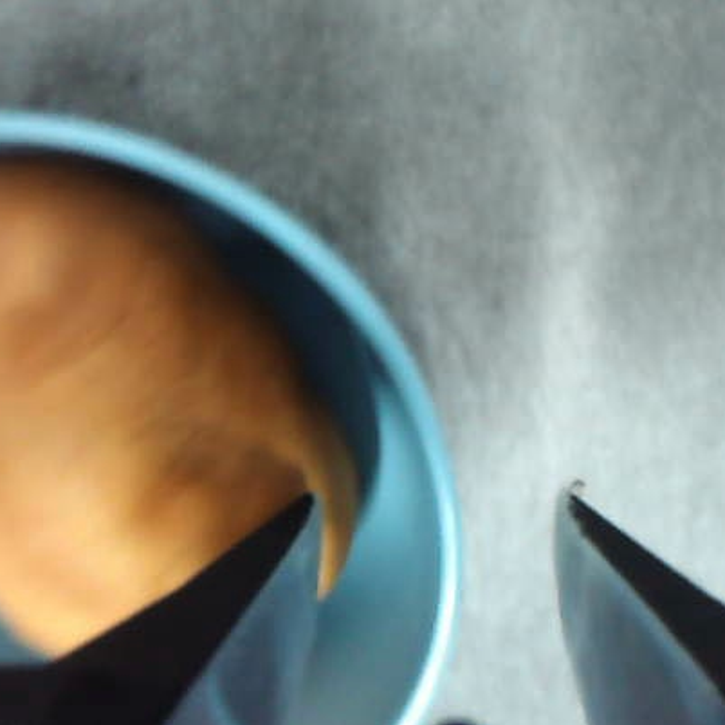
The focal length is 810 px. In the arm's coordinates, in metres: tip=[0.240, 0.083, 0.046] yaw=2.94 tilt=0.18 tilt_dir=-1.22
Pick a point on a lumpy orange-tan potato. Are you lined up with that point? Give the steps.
Lumpy orange-tan potato: pixel (85, 413)
Where the gripper would land: (446, 513)
Gap right in the picture ~ -0.048 m
Gap up in the picture ~ 0.021 m
Picture right, in the arm's axes = (cos(yaw), sin(yaw)) = (cos(2.94), sin(2.94)) = (-0.980, 0.200)
Picture up, in the arm's axes = (-sin(yaw), cos(yaw)) = (-0.200, -0.980)
Move = gap right * picture right + gap up * picture up = -0.048 * (-0.980, 0.200) + 0.021 * (-0.200, -0.980) = (0.043, -0.030) m
Target = tip + move = (0.240, 0.083) + (0.043, -0.030) = (0.283, 0.053) m
Length of the move = sqrt(0.043**2 + (-0.030)**2) = 0.052 m
Lined up (within 0.02 m)? 0.052 >= 0.02, so no
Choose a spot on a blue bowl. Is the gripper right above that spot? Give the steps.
Blue bowl: pixel (390, 612)
Where the gripper would land: (446, 513)
Gap right in the picture ~ -0.011 m
Gap up in the picture ~ -0.023 m
Picture right, in the arm's axes = (cos(yaw), sin(yaw)) = (cos(2.94), sin(2.94)) = (-0.980, 0.200)
Picture up, in the arm's axes = (-sin(yaw), cos(yaw)) = (-0.200, -0.980)
Move = gap right * picture right + gap up * picture up = -0.011 * (-0.980, 0.200) + (-0.023) * (-0.200, -0.980) = (0.015, 0.020) m
Target = tip + move = (0.240, 0.083) + (0.015, 0.020) = (0.255, 0.103) m
Length of the move = sqrt(0.015**2 + 0.020**2) = 0.025 m
Lined up (within 0.02 m)? 0.025 >= 0.02, so no
